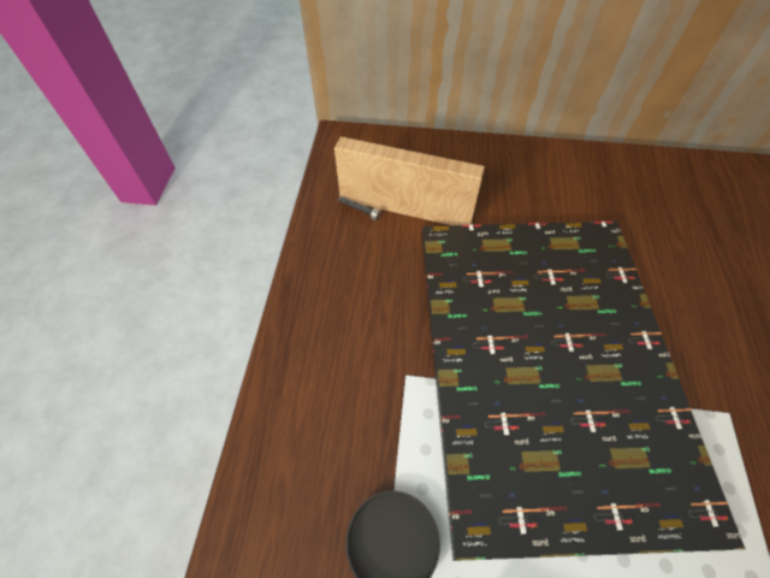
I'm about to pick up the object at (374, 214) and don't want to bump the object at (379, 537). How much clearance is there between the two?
22.1 cm.
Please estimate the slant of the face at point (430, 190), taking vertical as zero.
0 deg.
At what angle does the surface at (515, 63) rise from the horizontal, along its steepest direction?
90 deg.
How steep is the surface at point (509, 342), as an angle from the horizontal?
0 deg.
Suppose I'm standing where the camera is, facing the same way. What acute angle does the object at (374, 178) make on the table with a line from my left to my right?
17 deg.
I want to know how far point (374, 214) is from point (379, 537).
24.7 cm.
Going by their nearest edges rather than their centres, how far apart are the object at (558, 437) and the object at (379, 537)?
0.7 cm.
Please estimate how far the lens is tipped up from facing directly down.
32 deg.
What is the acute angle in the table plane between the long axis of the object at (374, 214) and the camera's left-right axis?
29 deg.
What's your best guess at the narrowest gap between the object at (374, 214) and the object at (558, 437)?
4.1 cm.
